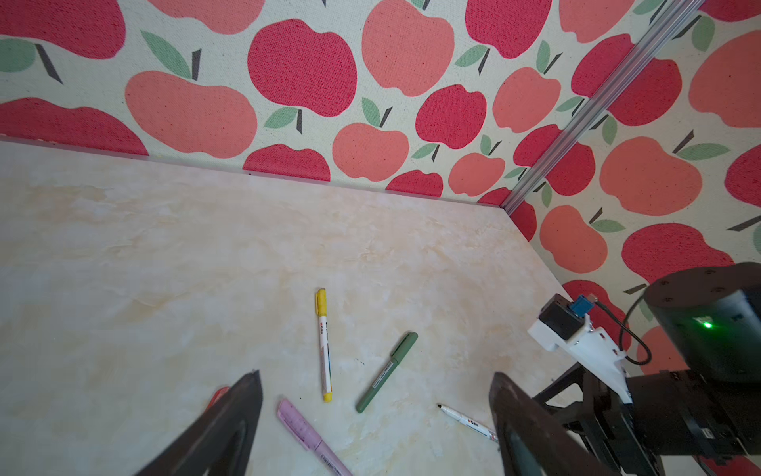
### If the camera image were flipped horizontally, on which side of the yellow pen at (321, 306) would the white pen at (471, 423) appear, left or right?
left

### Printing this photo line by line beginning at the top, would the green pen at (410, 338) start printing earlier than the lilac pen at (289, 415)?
yes

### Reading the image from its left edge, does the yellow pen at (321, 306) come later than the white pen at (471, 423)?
no

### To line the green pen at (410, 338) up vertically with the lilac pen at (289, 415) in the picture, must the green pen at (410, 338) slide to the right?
no

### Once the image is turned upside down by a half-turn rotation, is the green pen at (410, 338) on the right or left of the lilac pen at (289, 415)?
left

